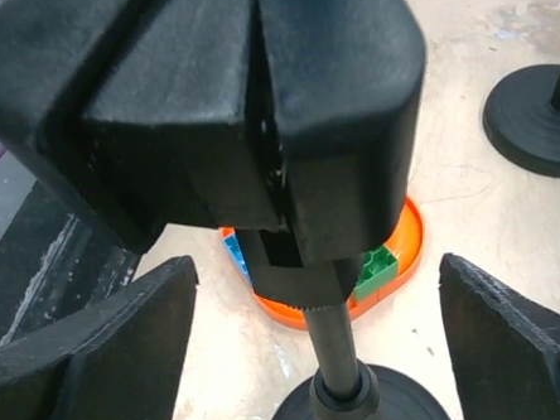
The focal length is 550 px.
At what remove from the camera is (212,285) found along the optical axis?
14.88 inches

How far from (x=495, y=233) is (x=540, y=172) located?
64 mm

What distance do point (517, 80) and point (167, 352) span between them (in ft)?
1.298

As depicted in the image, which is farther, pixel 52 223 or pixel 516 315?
pixel 52 223

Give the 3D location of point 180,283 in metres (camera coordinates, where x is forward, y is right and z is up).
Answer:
(0.132, -0.023, -0.017)

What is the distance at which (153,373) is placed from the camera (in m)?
0.112

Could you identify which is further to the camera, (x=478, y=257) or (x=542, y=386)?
(x=478, y=257)

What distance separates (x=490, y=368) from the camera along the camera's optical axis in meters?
0.101

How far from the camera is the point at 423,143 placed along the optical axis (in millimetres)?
422

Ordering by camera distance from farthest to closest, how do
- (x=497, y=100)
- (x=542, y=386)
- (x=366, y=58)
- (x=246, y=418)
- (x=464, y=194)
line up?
(x=497, y=100), (x=464, y=194), (x=246, y=418), (x=542, y=386), (x=366, y=58)

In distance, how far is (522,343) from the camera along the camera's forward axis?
85 mm

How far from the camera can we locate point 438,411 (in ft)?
0.976

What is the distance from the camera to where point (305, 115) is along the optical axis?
4.2 centimetres

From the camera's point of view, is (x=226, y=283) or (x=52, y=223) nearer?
(x=226, y=283)

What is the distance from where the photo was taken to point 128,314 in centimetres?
9.9

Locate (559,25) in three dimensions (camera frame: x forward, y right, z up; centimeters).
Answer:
(47.6, 25.4, 16.8)

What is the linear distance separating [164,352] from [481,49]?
44.2 cm

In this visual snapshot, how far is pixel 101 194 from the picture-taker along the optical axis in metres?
0.054

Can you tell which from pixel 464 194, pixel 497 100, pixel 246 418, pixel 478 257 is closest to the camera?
pixel 246 418

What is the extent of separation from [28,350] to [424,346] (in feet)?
0.922

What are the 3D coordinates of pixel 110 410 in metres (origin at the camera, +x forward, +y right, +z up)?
(0.090, -0.027, -0.032)

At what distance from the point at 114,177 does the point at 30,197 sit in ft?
1.397

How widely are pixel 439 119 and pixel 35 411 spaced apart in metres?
0.410
